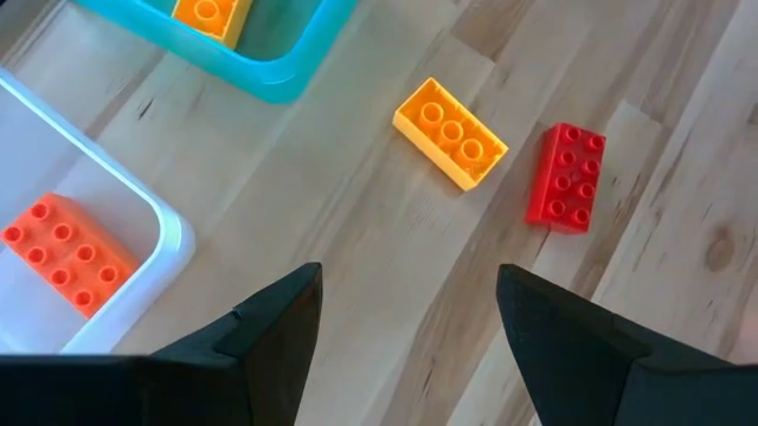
- Give me a length estimate for the red block at (566, 178). Give it in inches. Leave out the unit.
= 2.5
- what is distance between the yellow-orange block at (450, 134) and the red block at (566, 178)
Give it in inches. Leave out the unit.
= 3.0
- Which is nearer to the camera, would you say: the red block at (566, 178) or the orange-red block at (65, 251)?
= orange-red block
